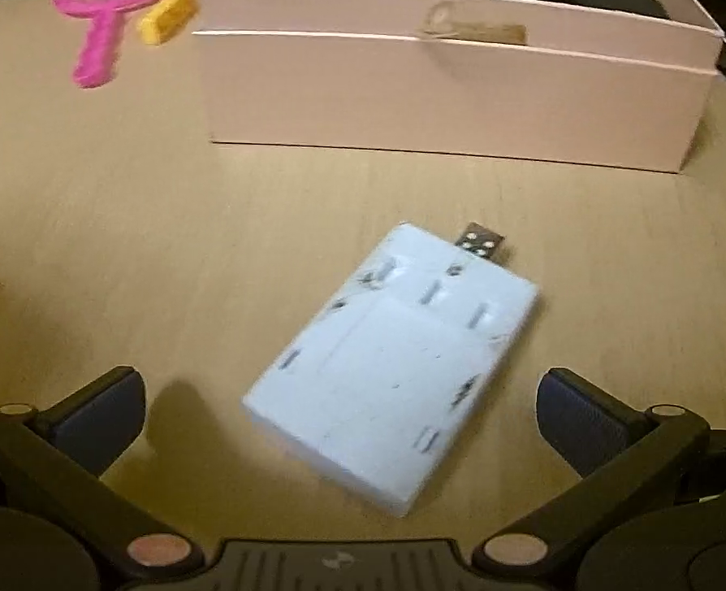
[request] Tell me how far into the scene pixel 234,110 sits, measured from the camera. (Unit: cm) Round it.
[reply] 23 cm.
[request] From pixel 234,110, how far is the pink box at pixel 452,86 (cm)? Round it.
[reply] 8 cm.
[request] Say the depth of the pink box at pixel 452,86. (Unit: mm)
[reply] 213 mm.
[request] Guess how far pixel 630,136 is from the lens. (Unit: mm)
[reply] 224 mm.
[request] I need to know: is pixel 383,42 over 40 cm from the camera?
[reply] No.
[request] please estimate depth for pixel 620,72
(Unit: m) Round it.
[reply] 0.20 m.
